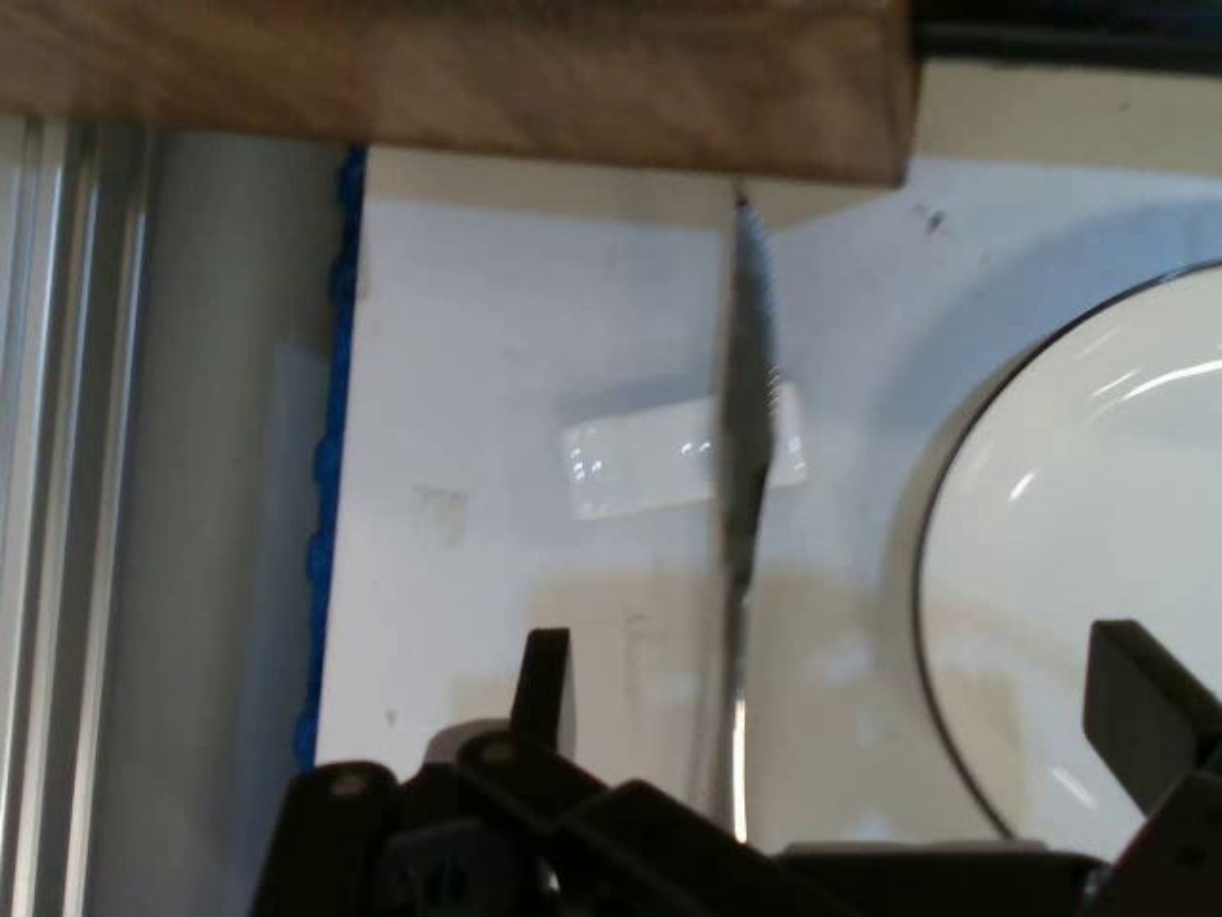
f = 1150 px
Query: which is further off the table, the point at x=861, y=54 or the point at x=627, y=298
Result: the point at x=861, y=54
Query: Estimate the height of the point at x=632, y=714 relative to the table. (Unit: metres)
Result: 0.000 metres
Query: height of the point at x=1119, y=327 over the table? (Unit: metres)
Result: 0.020 metres
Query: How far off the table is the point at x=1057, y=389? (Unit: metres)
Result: 0.021 metres
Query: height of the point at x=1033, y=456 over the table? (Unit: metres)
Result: 0.016 metres
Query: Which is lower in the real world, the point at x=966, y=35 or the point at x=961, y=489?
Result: the point at x=961, y=489
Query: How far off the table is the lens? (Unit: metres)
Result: 0.354 metres
